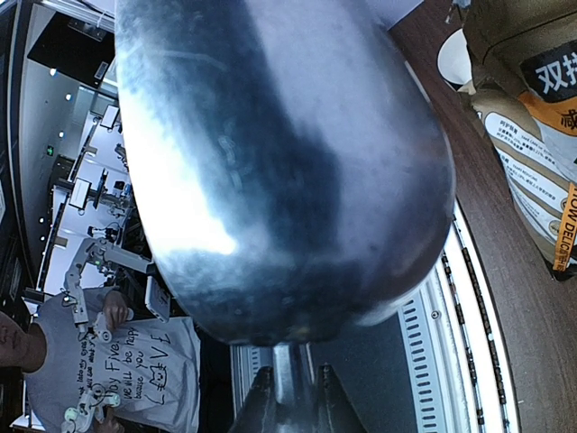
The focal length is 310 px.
1. Need the farther of point (65, 388) and point (235, 316) from the camera.
point (65, 388)
2. Guess how far point (486, 221) is from the lens. I need it in centimetres. Spell it out.
thirty-two centimetres
3. Is point (419, 137) or point (524, 255) the nearer one?
point (419, 137)
4. Point (419, 137) and point (235, 316): distance, in centimetres? Spell it out.
six centimetres
